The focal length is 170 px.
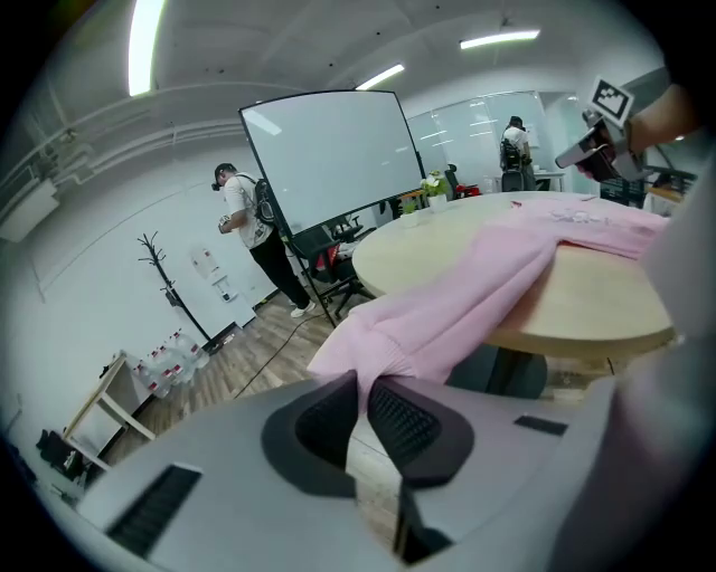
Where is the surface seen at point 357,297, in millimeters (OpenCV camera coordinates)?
(-17, 101, 1741)

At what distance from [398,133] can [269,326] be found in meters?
2.331

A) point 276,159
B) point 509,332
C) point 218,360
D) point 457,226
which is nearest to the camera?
point 509,332

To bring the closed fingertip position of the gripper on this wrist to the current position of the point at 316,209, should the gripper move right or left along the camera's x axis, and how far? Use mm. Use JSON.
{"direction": "left", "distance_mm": 274}

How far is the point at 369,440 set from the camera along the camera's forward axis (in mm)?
626

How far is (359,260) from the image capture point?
41.7 centimetres

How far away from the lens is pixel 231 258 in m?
2.058

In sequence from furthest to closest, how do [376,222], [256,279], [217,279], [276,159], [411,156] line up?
[376,222] → [256,279] → [217,279] → [411,156] → [276,159]

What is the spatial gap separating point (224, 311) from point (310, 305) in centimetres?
134.4

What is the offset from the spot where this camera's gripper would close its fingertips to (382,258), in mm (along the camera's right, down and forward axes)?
(44, -120, 266)

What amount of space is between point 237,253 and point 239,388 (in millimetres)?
1866

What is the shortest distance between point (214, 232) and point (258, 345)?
5.591ft

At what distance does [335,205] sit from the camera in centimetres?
101.7

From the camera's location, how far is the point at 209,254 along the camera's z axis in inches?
71.37

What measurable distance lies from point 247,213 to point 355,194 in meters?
0.894

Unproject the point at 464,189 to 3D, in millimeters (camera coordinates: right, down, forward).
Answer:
(1951, -1830, 2560)

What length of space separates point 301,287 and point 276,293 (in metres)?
1.185

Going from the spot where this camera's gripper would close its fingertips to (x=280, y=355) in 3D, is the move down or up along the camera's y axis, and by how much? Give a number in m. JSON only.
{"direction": "down", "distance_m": 0.539}

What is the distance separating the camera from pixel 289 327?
1.691m

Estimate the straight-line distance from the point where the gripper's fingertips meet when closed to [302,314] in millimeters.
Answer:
1854

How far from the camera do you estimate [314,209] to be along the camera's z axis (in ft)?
3.185

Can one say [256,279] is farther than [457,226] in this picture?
Yes

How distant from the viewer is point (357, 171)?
1005mm

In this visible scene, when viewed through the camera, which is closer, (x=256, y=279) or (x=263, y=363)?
(x=263, y=363)

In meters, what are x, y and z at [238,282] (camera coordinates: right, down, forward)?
(-1.745, -0.087, 2.153)

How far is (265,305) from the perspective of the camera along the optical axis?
2.486m

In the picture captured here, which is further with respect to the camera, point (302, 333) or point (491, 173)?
point (491, 173)
